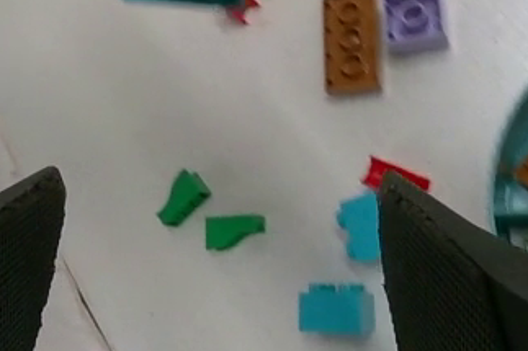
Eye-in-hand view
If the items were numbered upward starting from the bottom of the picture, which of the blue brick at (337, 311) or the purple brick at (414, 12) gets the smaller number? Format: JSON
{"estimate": "the blue brick"}
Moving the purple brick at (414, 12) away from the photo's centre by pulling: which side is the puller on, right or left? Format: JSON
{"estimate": "right"}
